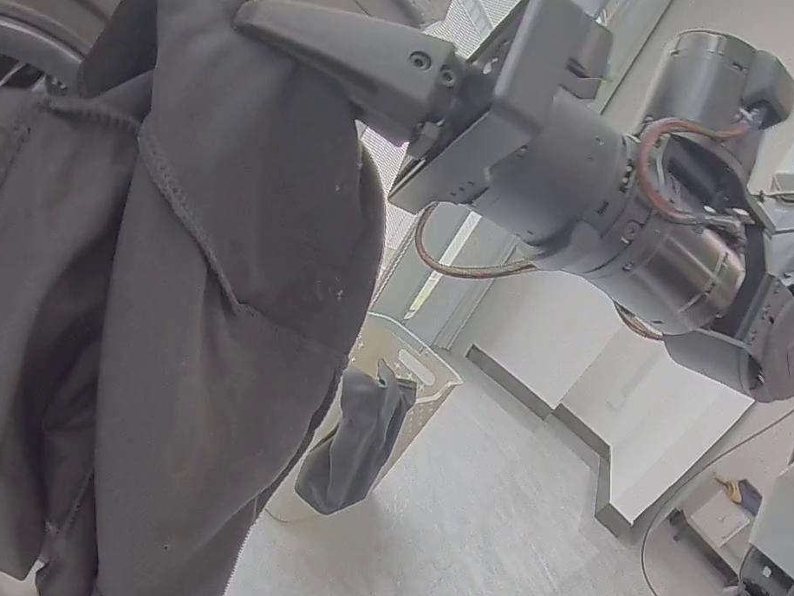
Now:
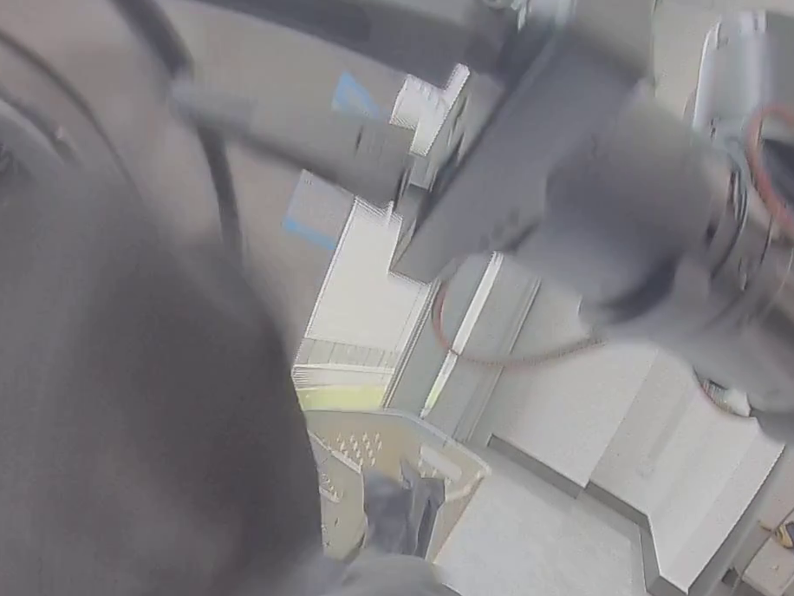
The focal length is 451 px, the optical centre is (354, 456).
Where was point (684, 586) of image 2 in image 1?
[630, 517]
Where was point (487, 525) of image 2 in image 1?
[454, 432]
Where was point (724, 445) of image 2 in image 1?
[690, 395]
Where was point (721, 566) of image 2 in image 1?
[669, 506]
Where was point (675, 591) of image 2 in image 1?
[621, 520]
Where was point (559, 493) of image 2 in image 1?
[528, 411]
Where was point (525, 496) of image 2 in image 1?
[495, 410]
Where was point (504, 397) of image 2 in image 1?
[488, 314]
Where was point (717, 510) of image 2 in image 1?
[672, 453]
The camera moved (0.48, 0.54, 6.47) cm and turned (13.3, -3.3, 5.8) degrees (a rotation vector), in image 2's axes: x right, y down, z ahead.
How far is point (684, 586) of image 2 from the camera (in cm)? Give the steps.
In image 1: (630, 517)
Lens distortion: too large to triangulate
Depth ≈ 145.5 cm
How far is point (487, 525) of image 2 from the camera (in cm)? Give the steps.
In image 1: (454, 432)
Lens distortion: small
With the camera's turn undone = (454, 432) rotated by (-13.3, 3.3, -5.8) degrees = (485, 526)
Parallax in x = 485 - 487 = -2 px, too small to triangulate
Depth ≈ 151.9 cm
